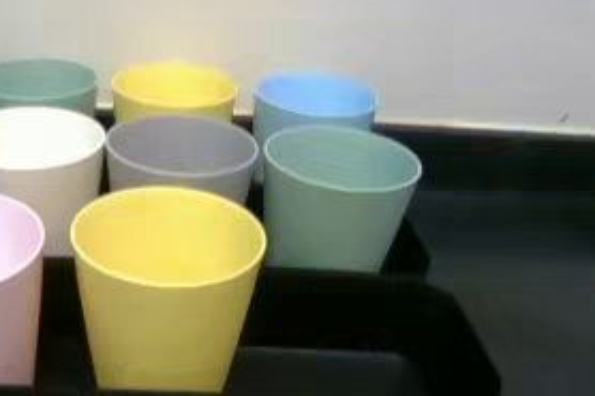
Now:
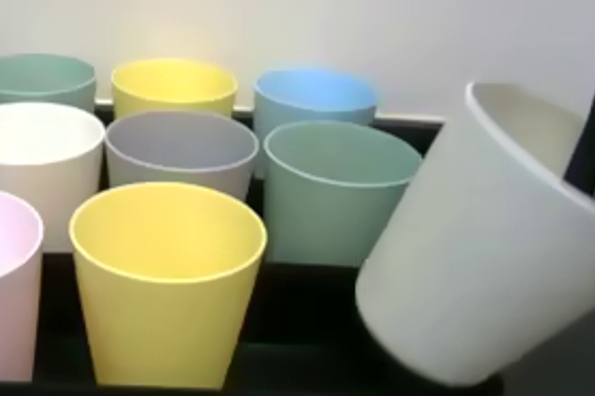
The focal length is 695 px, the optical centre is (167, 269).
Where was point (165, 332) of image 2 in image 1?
[166, 336]
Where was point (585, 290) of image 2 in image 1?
moved
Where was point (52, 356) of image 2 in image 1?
[53, 359]
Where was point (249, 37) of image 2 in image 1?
[249, 42]
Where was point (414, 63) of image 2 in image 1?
[413, 67]
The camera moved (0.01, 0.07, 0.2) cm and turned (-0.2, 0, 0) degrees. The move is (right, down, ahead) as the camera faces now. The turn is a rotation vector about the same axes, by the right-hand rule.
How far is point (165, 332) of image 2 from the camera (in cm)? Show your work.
Match in image 1: (166, 336)
Lens distortion: small
Without the rotation = (166, 336) rotated by (0.2, 0, 0) degrees = (166, 334)
Parallax in y = 334 - 332 = 2 px, too small to triangulate
Estimated depth: about 26.0 cm
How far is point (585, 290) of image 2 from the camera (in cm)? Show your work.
Match in image 1: it moved, so can't triangulate
Estimated depth: about 21.8 cm
